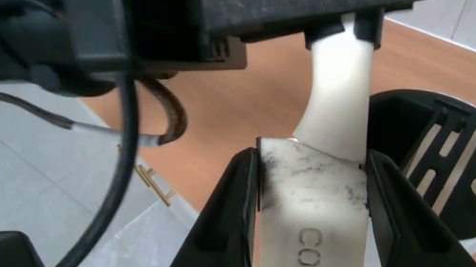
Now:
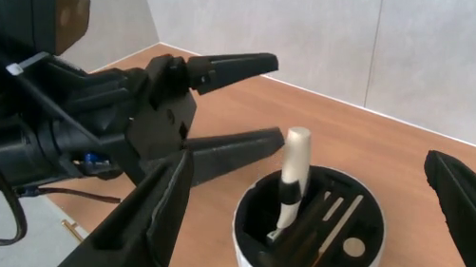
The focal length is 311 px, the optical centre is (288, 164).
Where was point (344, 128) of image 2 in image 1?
[423, 64]
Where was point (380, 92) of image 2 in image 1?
[475, 20]
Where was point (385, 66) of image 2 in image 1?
out of view
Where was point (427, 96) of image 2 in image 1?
out of view
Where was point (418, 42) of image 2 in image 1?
out of view
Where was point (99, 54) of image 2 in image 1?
out of view
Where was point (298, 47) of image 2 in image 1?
out of view
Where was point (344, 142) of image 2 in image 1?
[423, 79]
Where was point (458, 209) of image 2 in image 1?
on the gripper
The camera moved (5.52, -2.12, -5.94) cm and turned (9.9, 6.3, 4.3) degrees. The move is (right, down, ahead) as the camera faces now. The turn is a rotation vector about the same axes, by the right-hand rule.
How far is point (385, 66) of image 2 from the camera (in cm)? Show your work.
Same point in image 1: out of view, so can't triangulate
Depth ≈ 65.7 cm
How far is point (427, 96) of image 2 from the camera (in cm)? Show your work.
Same point in image 1: out of view, so can't triangulate
Depth ≈ 64.0 cm
